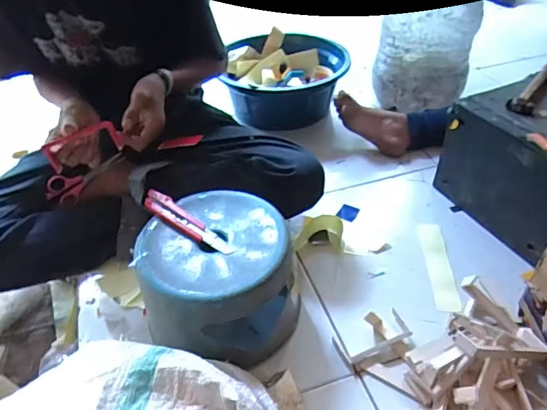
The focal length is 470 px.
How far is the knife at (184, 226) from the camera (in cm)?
71.5
